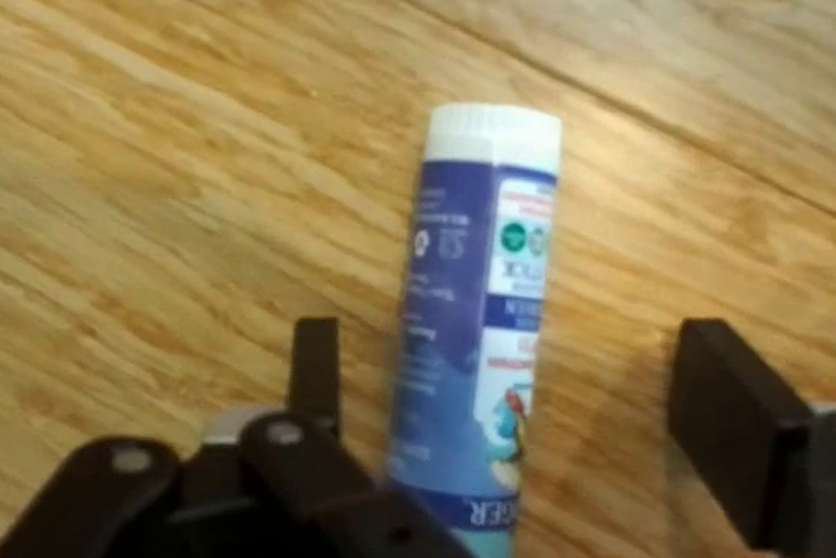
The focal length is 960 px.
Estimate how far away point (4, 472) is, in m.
0.193
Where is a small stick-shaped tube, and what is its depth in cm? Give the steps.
Location: (470, 324)
Opposite edges: (400, 329), (536, 345)
Size in pixels = √((536 - 400)² + (345 - 329)²) = 137 px
Real size ≈ 2.4 cm
Depth = focal length · real size / size in pixels = 960 · 2.4 / 137 = 16.8 cm
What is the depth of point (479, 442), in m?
0.162
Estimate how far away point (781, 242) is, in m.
0.171
